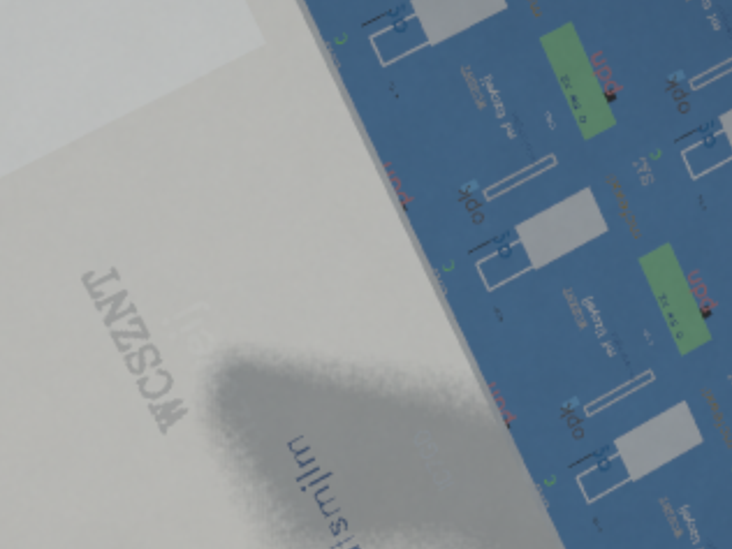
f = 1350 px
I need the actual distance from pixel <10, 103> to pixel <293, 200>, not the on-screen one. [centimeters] roughly 5.2 cm
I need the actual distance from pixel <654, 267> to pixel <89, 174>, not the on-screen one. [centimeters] roughly 98.5 cm
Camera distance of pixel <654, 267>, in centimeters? roughly 117.2 cm
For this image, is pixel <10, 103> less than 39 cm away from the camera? yes
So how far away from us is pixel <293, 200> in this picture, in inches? roughly 9.5 in
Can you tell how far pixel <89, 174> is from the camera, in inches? roughly 9.0 in
